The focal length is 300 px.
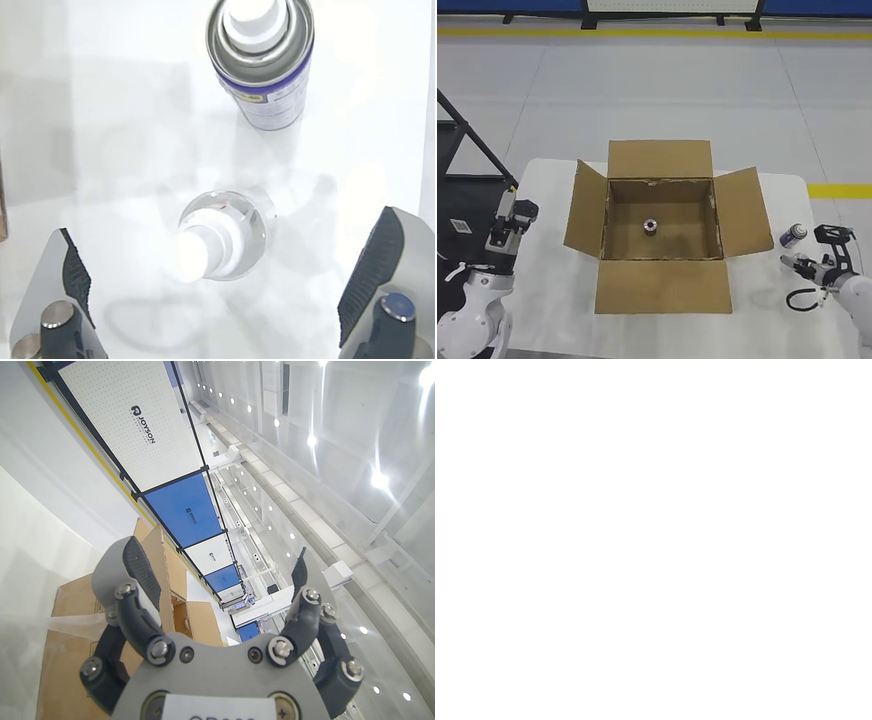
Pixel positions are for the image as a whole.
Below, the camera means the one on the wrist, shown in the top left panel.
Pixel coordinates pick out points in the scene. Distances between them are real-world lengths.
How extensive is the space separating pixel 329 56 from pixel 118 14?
163 mm

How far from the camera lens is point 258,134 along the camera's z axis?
0.22m

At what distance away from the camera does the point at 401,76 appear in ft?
0.62

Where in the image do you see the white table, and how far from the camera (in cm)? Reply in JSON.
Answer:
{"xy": [125, 22], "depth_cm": 24.3}

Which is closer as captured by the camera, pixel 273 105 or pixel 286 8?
pixel 286 8

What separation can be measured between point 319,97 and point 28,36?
9.63 inches

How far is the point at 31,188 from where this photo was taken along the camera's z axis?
269mm

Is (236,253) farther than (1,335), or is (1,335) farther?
(1,335)

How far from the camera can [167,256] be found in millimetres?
235

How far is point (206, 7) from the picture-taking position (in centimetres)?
22.5

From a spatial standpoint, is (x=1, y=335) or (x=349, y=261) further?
(x=1, y=335)

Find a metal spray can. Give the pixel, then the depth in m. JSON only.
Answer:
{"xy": [259, 53], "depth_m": 0.117}

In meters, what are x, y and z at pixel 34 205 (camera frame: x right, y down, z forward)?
(-0.156, 0.025, 0.267)

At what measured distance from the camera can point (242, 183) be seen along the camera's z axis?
21.9 cm

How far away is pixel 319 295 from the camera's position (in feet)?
0.67

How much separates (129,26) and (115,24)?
13mm

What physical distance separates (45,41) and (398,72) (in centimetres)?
27.3

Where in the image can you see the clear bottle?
[221,241]

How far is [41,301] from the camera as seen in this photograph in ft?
0.29

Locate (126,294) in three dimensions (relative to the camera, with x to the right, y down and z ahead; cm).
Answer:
(-7.3, 9.4, 24.5)
